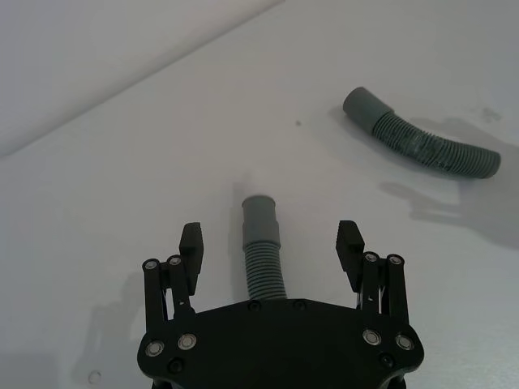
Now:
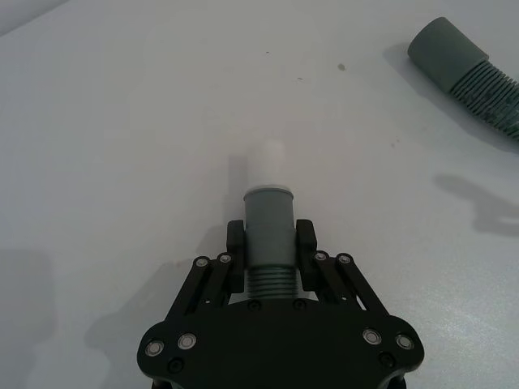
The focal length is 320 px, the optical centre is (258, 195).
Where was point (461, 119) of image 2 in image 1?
[383, 151]
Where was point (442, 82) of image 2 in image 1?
[367, 128]
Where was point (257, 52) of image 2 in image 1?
[238, 116]
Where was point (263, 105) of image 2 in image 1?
[240, 148]
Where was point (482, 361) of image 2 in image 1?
hidden
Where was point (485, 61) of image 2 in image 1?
[389, 112]
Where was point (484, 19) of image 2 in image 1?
[404, 86]
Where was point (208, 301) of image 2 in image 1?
on the gripper
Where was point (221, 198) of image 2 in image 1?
[210, 205]
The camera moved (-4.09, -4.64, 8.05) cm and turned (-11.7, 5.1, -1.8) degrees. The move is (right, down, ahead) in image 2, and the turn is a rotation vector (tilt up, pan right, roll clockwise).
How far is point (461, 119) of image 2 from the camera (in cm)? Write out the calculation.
Same point in image 1: (383, 151)
Lens distortion: small
Without the rotation = (383, 151) rotated by (11.7, -5.1, 1.8) degrees = (359, 88)
Disparity in x = 359 - 461 = -102 px
Pixels from centre = 359 - 258 = 101 px
Depth = (focal length * move right - pixels from centre * move ahead) / disparity = (320 * (-4.09) - 101 * 8.05) / (-102) = (-1308.8 - 813.05) / (-102) = -2121.85 / (-102) = 20.8 cm
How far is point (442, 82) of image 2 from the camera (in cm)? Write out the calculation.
Same point in image 1: (367, 128)
Lens distortion: small
Without the rotation = (367, 128) rotated by (11.7, -5.1, 1.8) degrees = (345, 62)
Disparity in x = 345 - 442 = -97 px
Pixels from centre = 345 - 258 = 87 px
Depth = (focal length * move right - pixels from centre * move ahead) / disparity = (320 * (-4.09) - 87 * 8.05) / (-97) = (-1308.8 - 700.35) / (-97) = -2009.15 / (-97) = 20.7 cm
